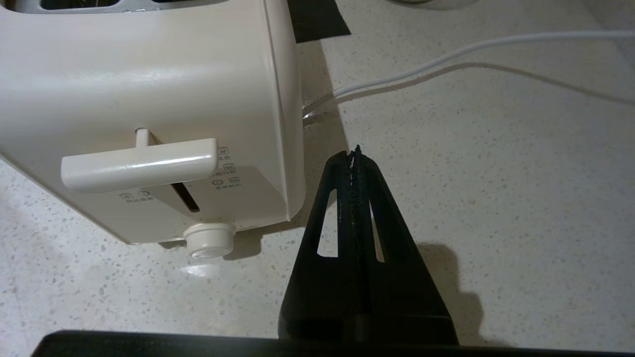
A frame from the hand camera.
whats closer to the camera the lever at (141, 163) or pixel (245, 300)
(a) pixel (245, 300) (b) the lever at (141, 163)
(b)
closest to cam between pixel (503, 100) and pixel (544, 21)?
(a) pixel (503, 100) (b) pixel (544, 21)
(a)
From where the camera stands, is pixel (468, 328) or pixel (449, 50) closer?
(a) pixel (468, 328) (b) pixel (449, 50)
(a)
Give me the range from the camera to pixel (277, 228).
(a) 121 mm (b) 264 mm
(b)
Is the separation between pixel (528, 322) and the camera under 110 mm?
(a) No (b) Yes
(a)
